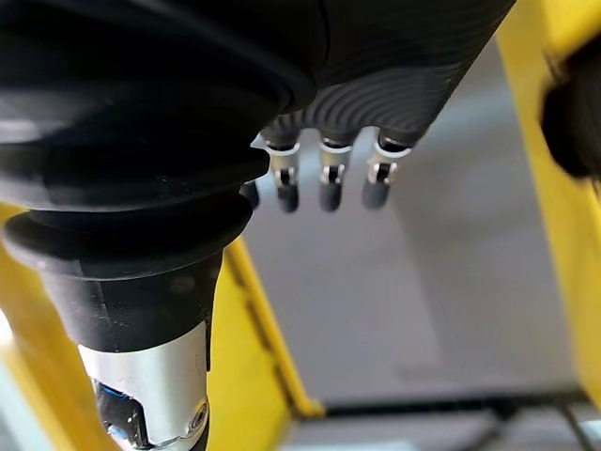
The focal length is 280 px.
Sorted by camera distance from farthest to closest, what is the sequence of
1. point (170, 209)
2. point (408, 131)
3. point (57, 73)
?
point (408, 131) > point (170, 209) > point (57, 73)

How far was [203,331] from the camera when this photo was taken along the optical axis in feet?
0.271

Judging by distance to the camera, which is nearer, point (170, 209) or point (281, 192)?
point (170, 209)

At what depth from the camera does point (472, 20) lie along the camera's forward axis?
62 mm

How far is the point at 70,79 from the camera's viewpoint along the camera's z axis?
0.037 metres

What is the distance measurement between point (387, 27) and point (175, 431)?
4.74 inches

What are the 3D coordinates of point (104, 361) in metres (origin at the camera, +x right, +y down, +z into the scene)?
(-0.047, 0.031, 0.071)

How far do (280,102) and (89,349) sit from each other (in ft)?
0.241

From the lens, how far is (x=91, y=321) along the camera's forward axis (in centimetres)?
6.4

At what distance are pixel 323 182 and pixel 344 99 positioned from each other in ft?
0.325

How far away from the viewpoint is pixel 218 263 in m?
0.073

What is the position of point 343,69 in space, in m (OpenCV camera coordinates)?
(0.012, -0.042, 0.070)

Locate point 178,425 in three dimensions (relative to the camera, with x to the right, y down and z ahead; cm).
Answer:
(-3.6, 5.8, 8.8)

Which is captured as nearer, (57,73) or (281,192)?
(57,73)

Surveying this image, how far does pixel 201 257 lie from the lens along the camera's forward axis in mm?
62

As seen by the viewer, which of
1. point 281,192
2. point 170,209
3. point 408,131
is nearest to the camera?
point 170,209

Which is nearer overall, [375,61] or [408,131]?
[375,61]

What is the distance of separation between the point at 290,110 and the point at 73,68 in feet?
0.145

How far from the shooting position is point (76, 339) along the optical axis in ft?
0.221

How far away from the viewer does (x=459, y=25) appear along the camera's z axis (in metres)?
0.060

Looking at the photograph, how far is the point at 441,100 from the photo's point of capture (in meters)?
0.083

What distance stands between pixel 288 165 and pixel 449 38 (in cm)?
10.1
